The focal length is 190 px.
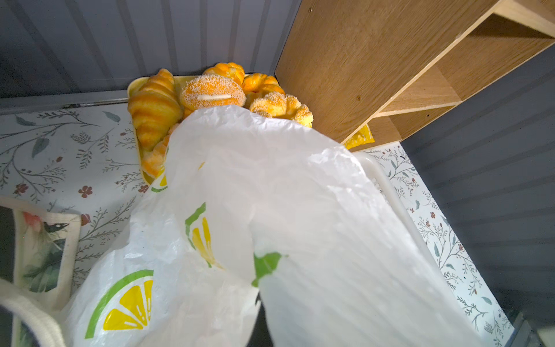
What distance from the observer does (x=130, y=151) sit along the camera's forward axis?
32.9 centimetres

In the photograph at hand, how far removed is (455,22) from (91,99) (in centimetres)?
53.9

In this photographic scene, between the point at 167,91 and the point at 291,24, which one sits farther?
the point at 291,24

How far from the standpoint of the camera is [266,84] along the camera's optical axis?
0.428m

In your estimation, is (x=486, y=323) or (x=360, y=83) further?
(x=486, y=323)

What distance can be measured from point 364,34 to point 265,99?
17.8 centimetres

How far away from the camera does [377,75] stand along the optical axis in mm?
278

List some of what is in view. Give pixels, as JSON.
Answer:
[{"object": "white lemon-print plastic bag", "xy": [270, 210]}]

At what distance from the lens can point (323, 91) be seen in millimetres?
377

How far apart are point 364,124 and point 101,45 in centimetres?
44.0

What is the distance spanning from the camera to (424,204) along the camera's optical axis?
50.9 cm

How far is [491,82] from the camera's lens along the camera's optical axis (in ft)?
1.298

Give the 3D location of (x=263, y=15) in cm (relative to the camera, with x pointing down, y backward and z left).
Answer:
(-28.3, -37.1, 2.7)

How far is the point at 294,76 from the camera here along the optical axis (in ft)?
1.454

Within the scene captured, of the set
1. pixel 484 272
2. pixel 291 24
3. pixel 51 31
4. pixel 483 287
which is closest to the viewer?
pixel 51 31

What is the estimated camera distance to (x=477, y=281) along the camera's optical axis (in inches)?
18.52

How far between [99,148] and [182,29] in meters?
0.233

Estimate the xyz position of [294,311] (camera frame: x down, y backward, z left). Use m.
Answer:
(0.048, -0.073, -0.006)
